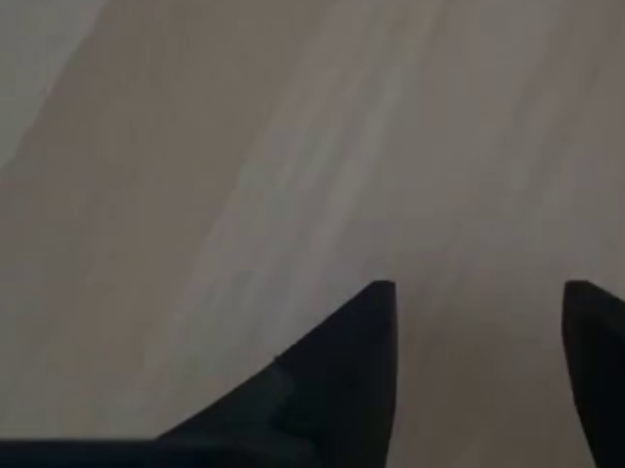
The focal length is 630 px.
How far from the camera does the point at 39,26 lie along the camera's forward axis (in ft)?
0.489

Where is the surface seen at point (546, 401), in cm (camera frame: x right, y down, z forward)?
(4.5, 3.3, 11.7)

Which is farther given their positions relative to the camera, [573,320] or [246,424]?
[573,320]

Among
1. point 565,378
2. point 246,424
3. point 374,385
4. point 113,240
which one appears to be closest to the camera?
point 246,424

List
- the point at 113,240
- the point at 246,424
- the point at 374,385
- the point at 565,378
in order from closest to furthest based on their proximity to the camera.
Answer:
the point at 246,424, the point at 374,385, the point at 565,378, the point at 113,240

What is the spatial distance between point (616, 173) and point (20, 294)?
125 mm

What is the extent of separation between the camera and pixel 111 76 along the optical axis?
5.67 inches

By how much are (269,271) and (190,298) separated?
17 millimetres

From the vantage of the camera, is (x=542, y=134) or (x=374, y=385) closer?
(x=374, y=385)

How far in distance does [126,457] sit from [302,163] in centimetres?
9.9

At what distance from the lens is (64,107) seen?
145 millimetres

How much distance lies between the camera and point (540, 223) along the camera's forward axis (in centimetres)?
12.2

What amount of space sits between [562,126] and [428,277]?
42 mm

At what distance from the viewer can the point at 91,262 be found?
0.455ft

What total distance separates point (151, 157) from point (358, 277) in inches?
2.01

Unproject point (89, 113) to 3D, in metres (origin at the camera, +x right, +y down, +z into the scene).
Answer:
(-0.047, -0.026, 0.144)

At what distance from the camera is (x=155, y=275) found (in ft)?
0.445

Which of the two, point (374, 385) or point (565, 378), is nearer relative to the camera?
point (374, 385)

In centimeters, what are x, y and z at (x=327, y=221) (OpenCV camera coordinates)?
(0.4, -0.3, 13.1)

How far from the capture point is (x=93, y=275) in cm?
13.8

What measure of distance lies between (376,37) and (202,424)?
0.096 meters

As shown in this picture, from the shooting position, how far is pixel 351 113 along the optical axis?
0.436 ft

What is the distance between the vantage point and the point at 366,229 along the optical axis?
129 millimetres
